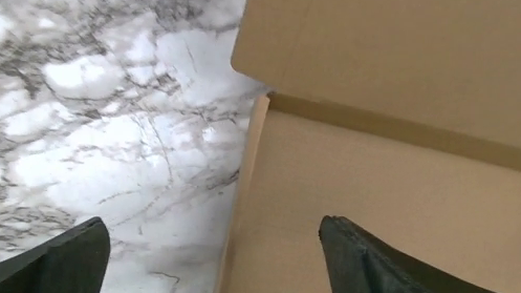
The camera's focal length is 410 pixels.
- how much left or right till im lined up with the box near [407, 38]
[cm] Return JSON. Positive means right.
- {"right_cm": 8.3}
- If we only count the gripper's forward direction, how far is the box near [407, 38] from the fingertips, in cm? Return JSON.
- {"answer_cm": 7.7}
